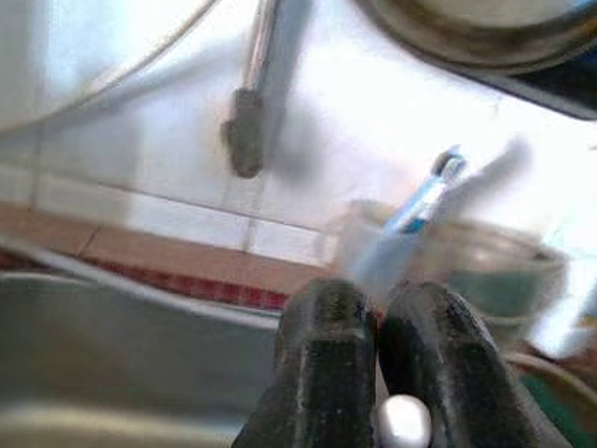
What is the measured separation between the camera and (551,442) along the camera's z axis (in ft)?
0.20

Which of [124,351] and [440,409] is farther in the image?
[124,351]

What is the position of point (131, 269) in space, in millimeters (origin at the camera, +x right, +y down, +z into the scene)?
(-135, 37, 478)

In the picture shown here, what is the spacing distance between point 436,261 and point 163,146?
0.818 feet

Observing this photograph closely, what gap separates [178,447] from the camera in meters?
0.51

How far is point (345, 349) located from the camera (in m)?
0.07

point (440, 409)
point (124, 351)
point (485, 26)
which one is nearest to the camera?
point (440, 409)

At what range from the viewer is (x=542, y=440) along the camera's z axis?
0.196 ft

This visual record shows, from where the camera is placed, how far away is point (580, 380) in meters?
0.55

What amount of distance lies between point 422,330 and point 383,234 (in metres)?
0.42

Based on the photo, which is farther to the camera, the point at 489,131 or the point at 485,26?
the point at 489,131

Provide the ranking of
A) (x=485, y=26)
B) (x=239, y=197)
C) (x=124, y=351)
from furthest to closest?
(x=239, y=197) → (x=124, y=351) → (x=485, y=26)

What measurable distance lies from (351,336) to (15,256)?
1.434 ft

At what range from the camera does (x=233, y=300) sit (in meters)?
0.48

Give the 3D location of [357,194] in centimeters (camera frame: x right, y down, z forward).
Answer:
(5.4, -2.7, 54.4)

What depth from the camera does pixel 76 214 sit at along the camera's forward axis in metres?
0.53

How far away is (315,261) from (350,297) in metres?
0.47

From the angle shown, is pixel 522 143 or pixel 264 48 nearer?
pixel 264 48

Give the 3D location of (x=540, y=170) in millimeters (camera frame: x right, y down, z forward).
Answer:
(232, -51, 554)

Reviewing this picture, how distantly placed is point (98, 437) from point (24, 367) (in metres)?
0.09

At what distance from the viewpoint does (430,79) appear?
50.7cm

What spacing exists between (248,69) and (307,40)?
0.06 m

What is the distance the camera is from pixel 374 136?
20.60 inches
